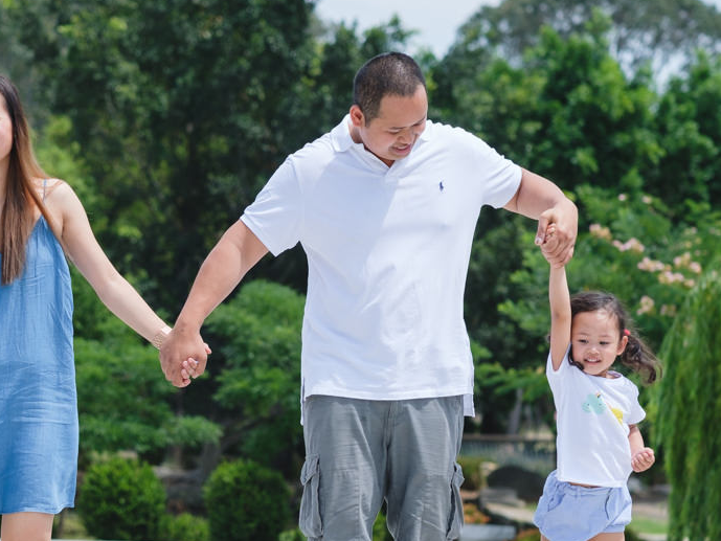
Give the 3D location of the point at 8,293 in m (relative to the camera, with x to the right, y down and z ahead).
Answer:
(-1.02, 0.07, 4.38)

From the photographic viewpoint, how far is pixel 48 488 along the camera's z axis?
4302 millimetres

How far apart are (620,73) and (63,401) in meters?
28.0

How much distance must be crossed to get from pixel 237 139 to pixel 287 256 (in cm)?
243

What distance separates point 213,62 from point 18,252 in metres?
24.1

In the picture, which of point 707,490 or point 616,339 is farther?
point 707,490

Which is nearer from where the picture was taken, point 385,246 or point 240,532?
point 385,246

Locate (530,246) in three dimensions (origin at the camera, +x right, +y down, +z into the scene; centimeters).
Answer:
(308, -44, 2842)

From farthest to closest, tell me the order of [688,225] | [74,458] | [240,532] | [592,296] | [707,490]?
1. [688,225]
2. [240,532]
3. [707,490]
4. [592,296]
5. [74,458]

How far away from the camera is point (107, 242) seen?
28140 mm

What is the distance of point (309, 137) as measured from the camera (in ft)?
91.7

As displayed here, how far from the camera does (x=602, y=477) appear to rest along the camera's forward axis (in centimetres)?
502

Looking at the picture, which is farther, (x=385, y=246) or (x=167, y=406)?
(x=167, y=406)

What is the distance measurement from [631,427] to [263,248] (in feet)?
4.99

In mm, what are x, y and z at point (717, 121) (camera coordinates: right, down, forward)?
(7174, -2995, 31811)

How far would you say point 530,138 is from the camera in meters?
30.9

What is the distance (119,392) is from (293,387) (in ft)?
9.42

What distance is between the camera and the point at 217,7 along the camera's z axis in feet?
93.9

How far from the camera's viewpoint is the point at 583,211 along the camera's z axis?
29.9 metres

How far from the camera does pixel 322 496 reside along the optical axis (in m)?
4.40

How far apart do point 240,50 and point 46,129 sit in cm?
1006

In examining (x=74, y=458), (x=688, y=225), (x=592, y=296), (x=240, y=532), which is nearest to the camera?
(x=74, y=458)

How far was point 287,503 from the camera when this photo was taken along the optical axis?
23423 millimetres
